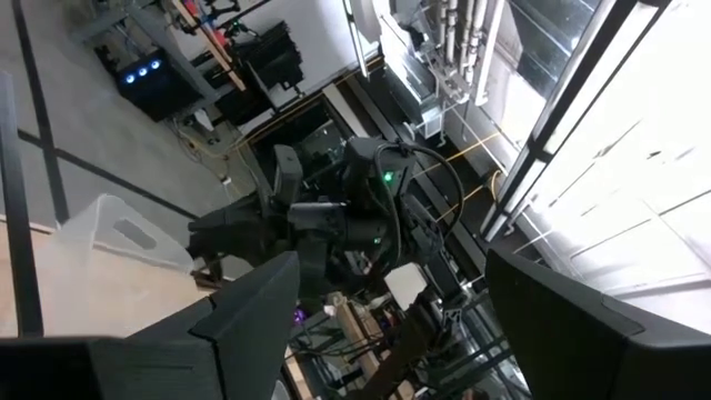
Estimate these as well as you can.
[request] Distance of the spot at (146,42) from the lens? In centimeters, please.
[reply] Roughly 300.6 cm.
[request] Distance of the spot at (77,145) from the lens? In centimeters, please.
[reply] Roughly 195.8 cm.
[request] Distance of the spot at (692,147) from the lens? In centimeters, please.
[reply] Roughly 233.9 cm.
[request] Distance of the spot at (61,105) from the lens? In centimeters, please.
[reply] Roughly 203.7 cm.
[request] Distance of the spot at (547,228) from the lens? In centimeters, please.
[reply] Roughly 447.1 cm.
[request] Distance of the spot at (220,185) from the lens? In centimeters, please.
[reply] Roughly 377.1 cm.
